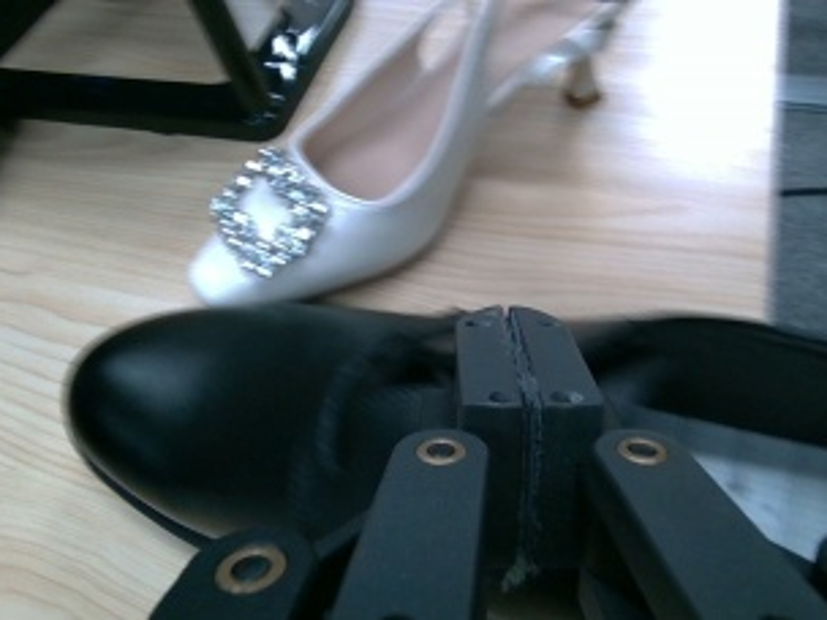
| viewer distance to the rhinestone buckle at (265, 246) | 231 millimetres |
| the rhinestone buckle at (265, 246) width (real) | 40 millimetres |
